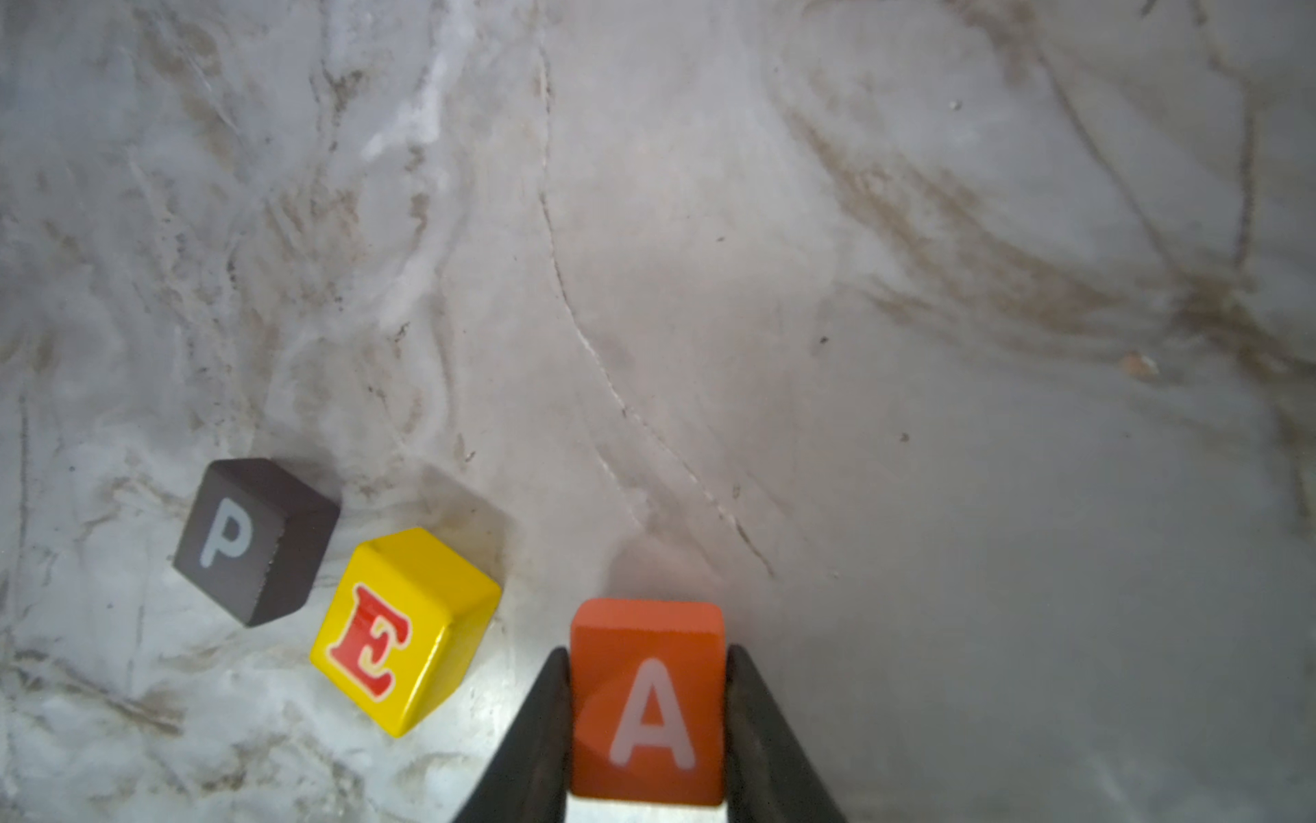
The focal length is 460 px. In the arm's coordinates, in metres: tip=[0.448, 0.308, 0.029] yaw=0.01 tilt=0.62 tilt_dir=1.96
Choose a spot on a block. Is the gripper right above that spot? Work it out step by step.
Block: at (648, 701)
Where the gripper would land: (651, 671)
Offset right in the image ≈ 0.002 m
Offset up in the image ≈ -0.001 m
Image right, in the arm's axes = (cos(yaw), sin(yaw)) = (cos(0.01), sin(0.01)) = (1.000, 0.010)
Image up, in the arm's axes = (-sin(yaw), cos(yaw)) = (-0.010, 1.000)
Move = offset right × image right + offset up × image up = 0.002 × (1.000, 0.010) + (-0.001) × (-0.010, 1.000) = (0.002, -0.001) m
New position = tip + move = (0.448, 0.308) + (0.002, -0.001) = (0.450, 0.307) m
Distance to move = √(0.002² + (-0.001)²) = 0.002 m
Lined up (within 0.02 m)? 0.002 < 0.02, so yes
